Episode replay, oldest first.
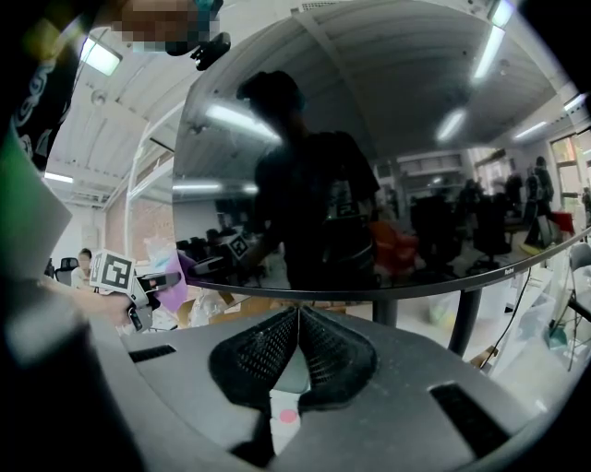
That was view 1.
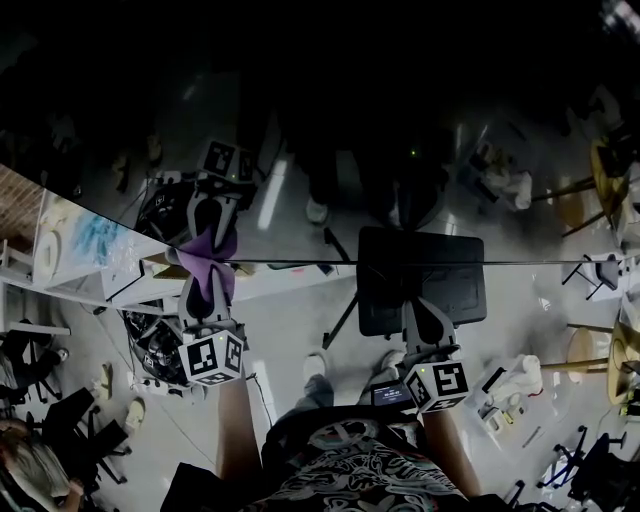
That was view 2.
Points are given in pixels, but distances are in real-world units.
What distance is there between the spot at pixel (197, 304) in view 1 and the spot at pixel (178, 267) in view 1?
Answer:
Roughly 0.155 m in a straight line.
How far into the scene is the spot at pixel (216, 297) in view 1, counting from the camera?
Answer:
0.439 m or so.
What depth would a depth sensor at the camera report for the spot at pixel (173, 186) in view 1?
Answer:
Looks like 0.279 m.
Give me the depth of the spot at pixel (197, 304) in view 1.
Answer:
Approximately 0.354 m.
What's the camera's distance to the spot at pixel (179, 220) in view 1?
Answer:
Looks like 0.289 m.
